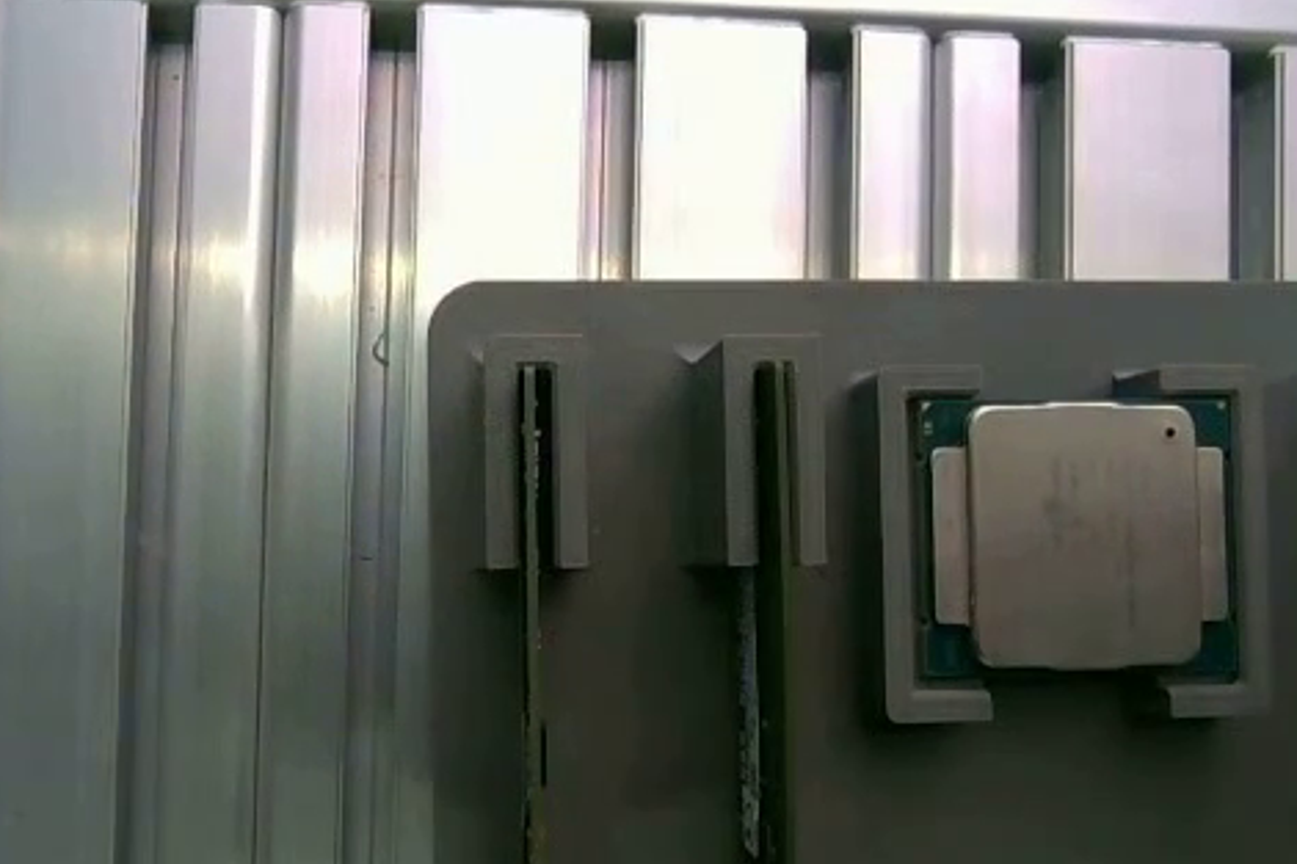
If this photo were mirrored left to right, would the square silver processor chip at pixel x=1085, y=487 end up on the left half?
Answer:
Yes.
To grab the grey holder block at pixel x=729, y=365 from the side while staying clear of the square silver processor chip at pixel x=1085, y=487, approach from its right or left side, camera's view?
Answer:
Left.
